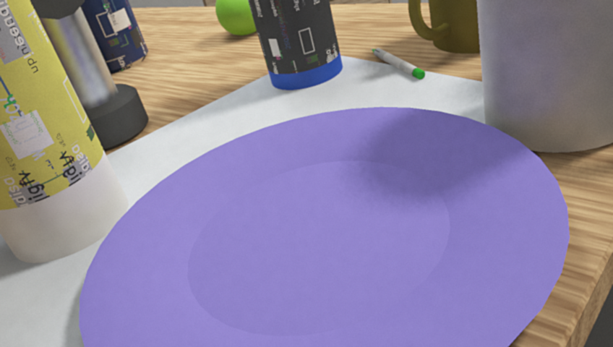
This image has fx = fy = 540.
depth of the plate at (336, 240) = 26.9 cm
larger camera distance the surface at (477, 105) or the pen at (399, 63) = The pen at (399, 63)
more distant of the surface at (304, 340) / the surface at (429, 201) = The surface at (429, 201)
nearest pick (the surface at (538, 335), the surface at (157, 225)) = The surface at (538, 335)
